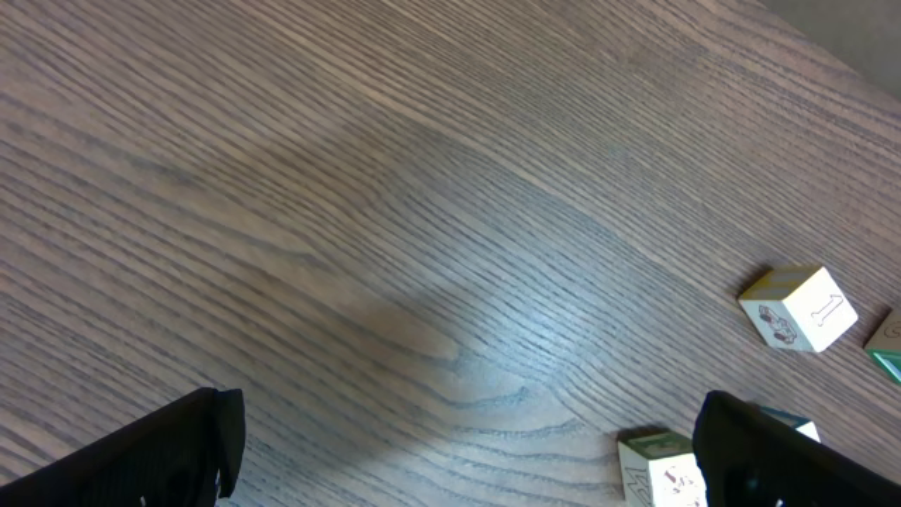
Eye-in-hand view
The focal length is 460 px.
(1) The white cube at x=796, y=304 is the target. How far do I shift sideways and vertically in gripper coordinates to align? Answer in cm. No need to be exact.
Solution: Move 16 centimeters right and 4 centimeters down.
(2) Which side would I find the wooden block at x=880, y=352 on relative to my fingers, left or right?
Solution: Right, no doubt.
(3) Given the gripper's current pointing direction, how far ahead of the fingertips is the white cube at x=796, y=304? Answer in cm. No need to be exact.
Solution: About 11 centimeters along the axis.
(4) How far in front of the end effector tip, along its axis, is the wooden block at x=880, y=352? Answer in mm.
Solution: Roughly 123 millimeters ahead of the tips.
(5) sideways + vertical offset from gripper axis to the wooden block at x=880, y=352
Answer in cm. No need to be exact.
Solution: You'd move 23 centimeters right and 8 centimeters down.
